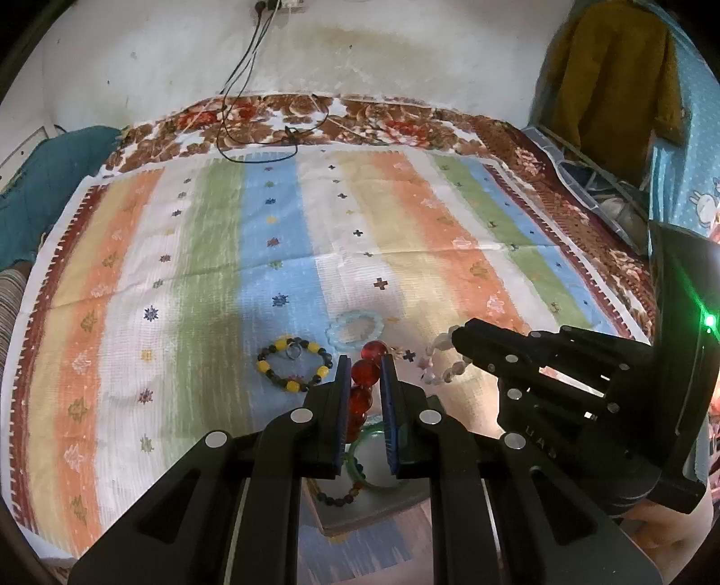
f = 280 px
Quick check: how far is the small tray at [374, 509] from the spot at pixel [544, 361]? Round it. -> The straight-line distance between the small tray at [374, 509] and the spot at pixel [544, 361] is 22 centimetres.
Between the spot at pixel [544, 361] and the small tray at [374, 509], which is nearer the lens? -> From the camera's viewpoint, the closer of the small tray at [374, 509] and the spot at pixel [544, 361] is the spot at pixel [544, 361].
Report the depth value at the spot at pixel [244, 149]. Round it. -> The distance between the camera and the spot at pixel [244, 149] comes out to 60 centimetres.
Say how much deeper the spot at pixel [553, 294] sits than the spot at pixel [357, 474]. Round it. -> In this image, the spot at pixel [553, 294] is behind the spot at pixel [357, 474] by roughly 23 centimetres.
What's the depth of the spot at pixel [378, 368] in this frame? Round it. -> Looking through the camera, the spot at pixel [378, 368] is about 12 centimetres away.
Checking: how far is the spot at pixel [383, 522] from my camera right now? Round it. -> From the viewpoint of this photo, the spot at pixel [383, 522] is 20 centimetres away.
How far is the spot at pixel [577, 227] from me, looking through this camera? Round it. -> The camera is separated from the spot at pixel [577, 227] by 70 centimetres.
